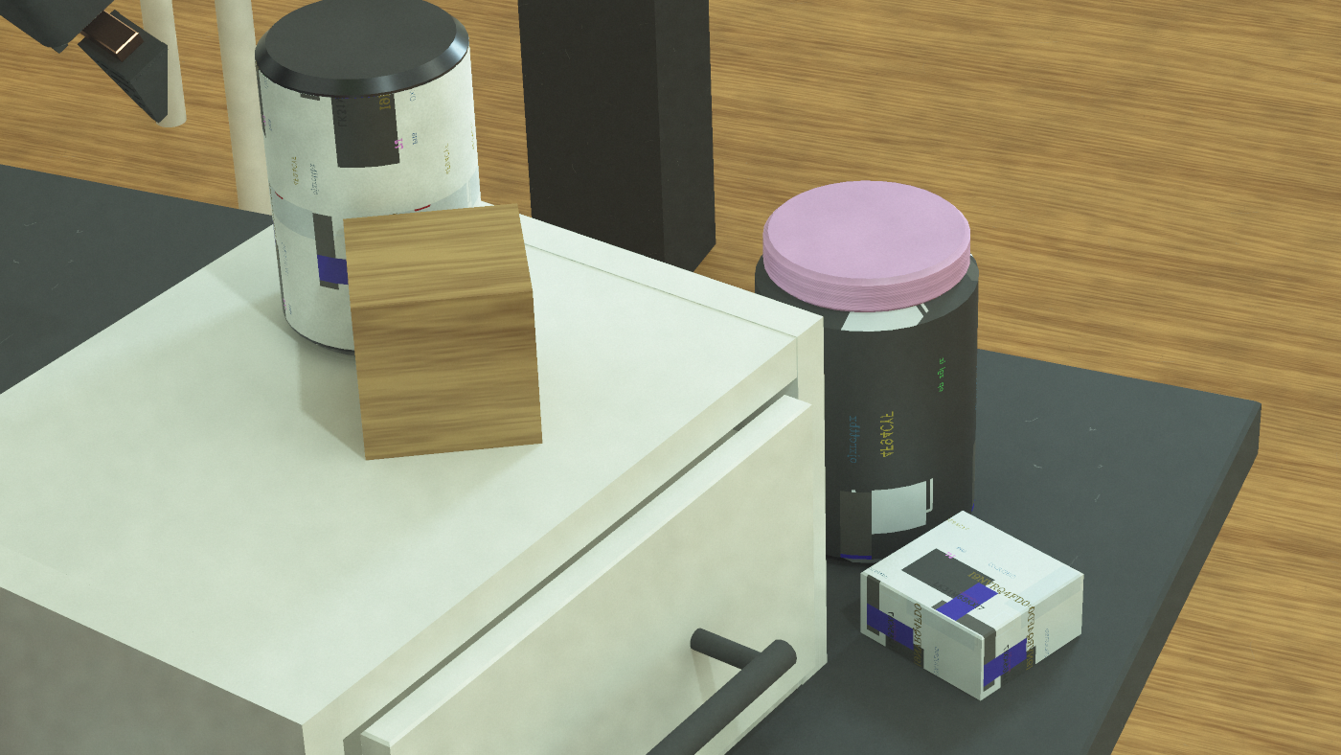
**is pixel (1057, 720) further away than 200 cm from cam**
No

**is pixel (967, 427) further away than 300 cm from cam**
No

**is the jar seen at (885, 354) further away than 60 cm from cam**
Yes

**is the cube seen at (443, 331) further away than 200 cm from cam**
No

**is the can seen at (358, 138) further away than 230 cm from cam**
No

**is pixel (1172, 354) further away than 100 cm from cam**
Yes

